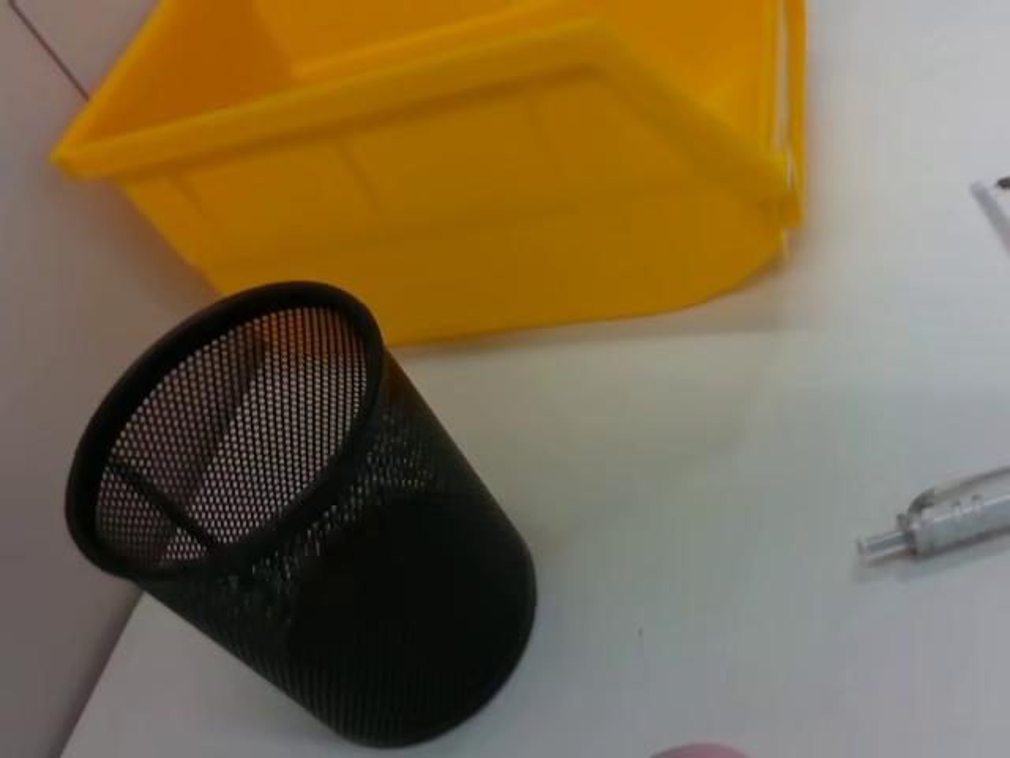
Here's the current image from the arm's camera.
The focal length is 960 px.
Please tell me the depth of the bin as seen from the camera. roughly 28.7 centimetres
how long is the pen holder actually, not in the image roughly 13.0 centimetres
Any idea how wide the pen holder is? roughly 7.7 centimetres
